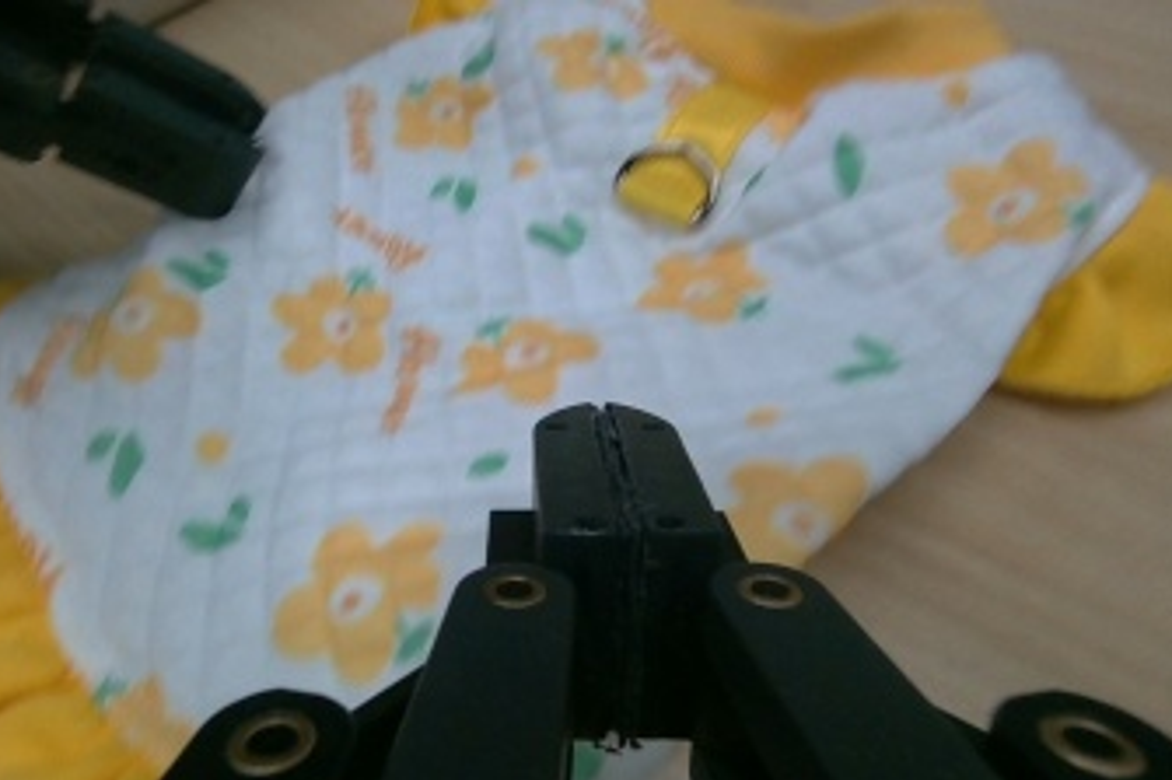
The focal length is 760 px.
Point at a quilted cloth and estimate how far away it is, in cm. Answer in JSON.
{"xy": [271, 386], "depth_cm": 16.6}
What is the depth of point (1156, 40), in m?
0.22
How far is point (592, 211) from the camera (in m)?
0.19
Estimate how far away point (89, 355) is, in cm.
17.3
